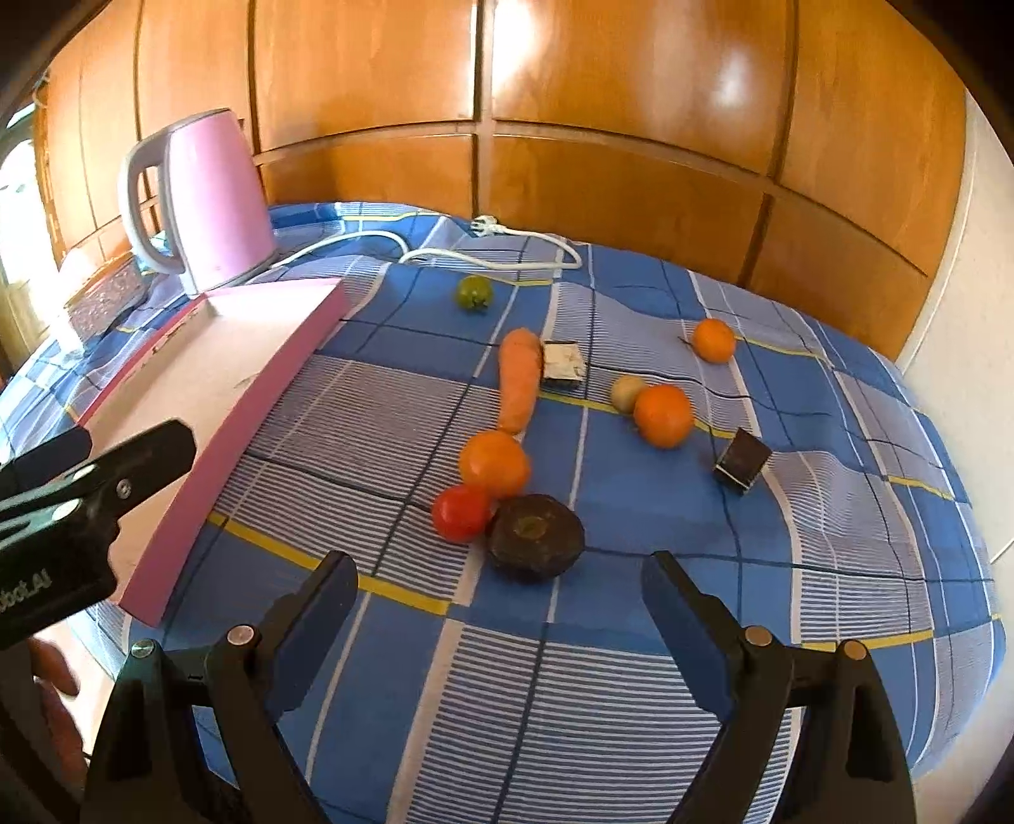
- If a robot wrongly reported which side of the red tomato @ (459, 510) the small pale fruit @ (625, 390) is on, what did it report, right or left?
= left
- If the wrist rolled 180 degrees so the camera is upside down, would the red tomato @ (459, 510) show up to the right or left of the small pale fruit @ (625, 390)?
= right
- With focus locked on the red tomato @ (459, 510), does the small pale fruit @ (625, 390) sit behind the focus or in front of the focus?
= behind the focus
